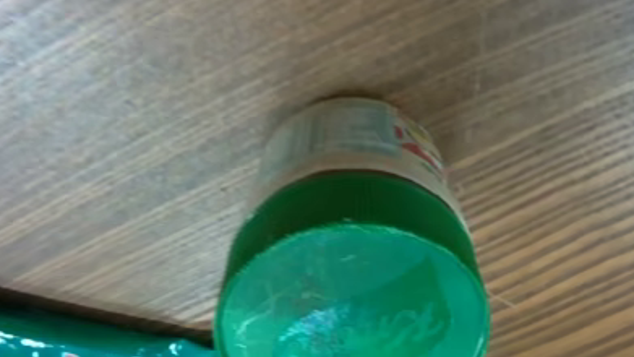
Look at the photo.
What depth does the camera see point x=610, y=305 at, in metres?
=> 0.220 metres
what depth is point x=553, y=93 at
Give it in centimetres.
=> 17.9 centimetres
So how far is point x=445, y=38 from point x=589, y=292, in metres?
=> 0.131 metres
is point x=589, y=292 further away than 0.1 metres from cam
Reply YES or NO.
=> YES
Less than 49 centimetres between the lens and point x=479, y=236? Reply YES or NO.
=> YES
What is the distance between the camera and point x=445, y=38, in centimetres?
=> 17.3 centimetres
